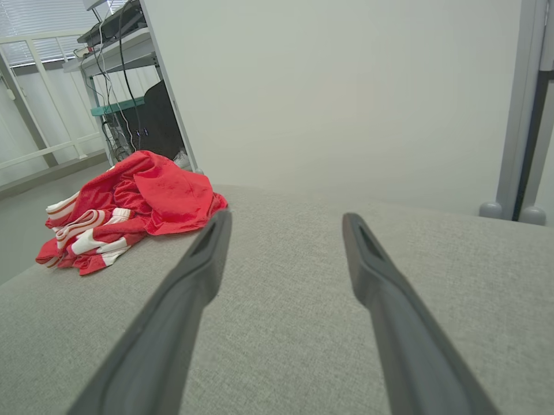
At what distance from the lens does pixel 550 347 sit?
0.165 metres

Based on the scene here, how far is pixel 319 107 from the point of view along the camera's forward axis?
2.221 ft

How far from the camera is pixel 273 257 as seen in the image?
1.014ft

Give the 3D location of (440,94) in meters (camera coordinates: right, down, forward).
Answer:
(0.307, -0.213, 0.507)

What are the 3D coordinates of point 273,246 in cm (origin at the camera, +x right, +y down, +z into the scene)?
(-0.3, 4.5, 33.1)

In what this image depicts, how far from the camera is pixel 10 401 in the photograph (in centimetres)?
22.8

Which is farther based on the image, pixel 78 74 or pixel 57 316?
pixel 78 74

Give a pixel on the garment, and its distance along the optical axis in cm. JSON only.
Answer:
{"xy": [153, 202], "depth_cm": 40.9}

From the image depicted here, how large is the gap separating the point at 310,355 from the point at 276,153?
2.267 ft

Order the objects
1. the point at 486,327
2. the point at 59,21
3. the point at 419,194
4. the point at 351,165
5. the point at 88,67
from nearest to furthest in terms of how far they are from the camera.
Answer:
the point at 486,327 → the point at 419,194 → the point at 351,165 → the point at 88,67 → the point at 59,21

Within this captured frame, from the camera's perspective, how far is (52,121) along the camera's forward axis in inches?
99.89

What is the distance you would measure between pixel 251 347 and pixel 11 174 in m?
3.246

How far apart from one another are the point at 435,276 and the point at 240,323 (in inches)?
6.83

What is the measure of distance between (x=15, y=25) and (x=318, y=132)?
9.508 feet

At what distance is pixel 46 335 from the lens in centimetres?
28.7

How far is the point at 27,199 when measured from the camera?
91.50 inches

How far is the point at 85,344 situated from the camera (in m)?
0.261

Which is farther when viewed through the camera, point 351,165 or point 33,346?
point 351,165
